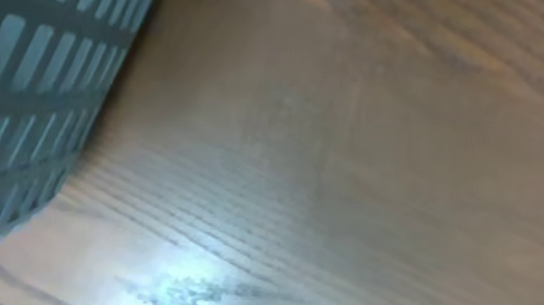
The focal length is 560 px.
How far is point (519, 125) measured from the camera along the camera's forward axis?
1.169 ft

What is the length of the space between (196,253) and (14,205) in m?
0.128

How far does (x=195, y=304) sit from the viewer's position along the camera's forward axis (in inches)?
14.87

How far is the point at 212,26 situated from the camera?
365mm

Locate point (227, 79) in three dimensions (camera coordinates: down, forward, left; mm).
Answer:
(-47, 367, 28)

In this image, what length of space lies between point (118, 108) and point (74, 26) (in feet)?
0.473

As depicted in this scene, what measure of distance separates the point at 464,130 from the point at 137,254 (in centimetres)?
23.3

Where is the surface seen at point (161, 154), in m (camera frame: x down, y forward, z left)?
(0.001, 0.373, 0.071)

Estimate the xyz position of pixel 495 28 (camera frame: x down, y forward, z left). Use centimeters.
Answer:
(-8.2, 35.4, -14.7)

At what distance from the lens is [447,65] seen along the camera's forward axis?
357 mm

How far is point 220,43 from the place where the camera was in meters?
0.366

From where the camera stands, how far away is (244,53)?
36.5cm

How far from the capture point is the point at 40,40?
0.671ft

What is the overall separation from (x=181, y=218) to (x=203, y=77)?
3.71 inches

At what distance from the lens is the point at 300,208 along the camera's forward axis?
369 millimetres

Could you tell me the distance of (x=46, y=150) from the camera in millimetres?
287

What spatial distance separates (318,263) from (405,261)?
2.33 inches

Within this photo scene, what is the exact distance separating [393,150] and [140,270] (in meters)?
0.186

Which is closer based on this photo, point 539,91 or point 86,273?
point 539,91
